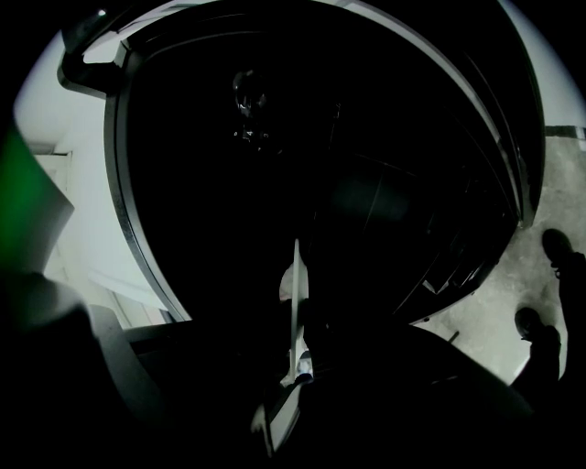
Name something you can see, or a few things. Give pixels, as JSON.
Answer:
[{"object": "plate", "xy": [294, 302]}]

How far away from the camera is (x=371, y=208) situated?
370 millimetres

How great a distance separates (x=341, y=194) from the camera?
1.206ft

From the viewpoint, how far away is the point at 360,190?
0.357 m

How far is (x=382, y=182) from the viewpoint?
0.342 meters
